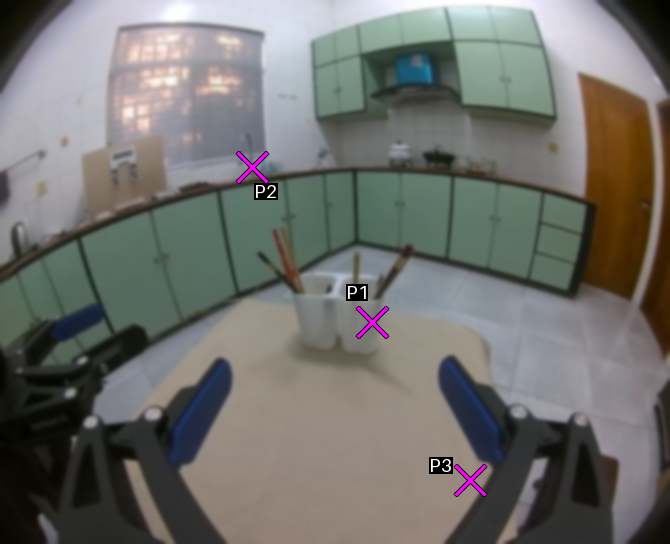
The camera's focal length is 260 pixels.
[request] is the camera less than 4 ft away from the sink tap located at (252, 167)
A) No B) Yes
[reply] A) No
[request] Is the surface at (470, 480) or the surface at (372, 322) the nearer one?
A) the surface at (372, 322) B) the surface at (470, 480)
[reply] B) the surface at (470, 480)
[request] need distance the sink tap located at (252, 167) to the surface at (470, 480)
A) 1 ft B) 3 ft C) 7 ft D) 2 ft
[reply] C) 7 ft
